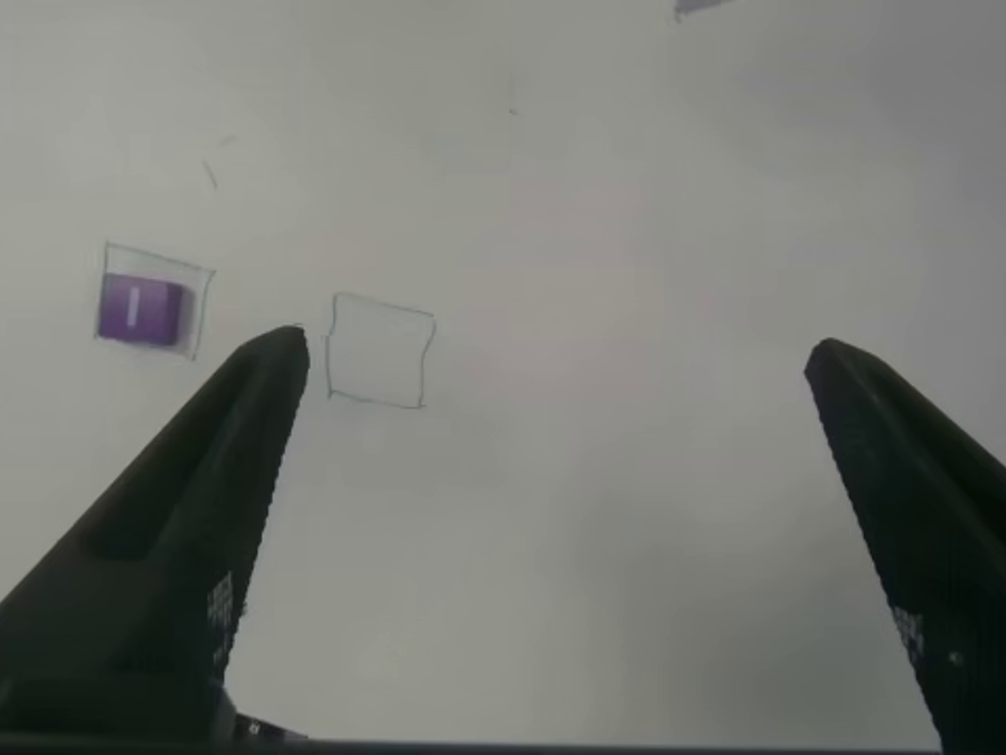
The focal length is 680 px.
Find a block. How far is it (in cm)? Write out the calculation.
Location: (139, 300)
Opposite edges: (137, 343), (144, 280)
Size in pixels = sqrt((144 - 137)^2 + (343 - 280)^2) = 63 px
True size ≈ 2.9 cm
Distance = focal length * true size / size in pixels = 680 * 2.9 / 63 = 31.3 cm
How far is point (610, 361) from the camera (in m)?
0.337
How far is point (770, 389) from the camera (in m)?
0.342
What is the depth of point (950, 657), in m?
0.086
